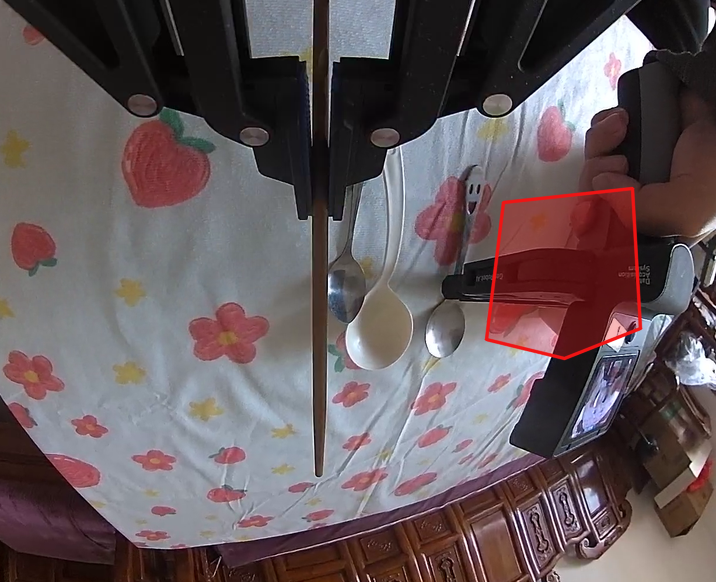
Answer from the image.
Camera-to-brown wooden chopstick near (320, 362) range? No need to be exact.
Approx. 129 mm.
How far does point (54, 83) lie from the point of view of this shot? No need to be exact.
Approx. 108 mm.
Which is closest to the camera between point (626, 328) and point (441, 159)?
Point (626, 328).
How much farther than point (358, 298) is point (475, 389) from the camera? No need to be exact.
Approx. 167 mm.
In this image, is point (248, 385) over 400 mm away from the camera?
No.
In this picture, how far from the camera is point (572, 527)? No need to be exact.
Approx. 1199 mm.
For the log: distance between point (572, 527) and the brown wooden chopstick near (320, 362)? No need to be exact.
Approx. 1849 mm.
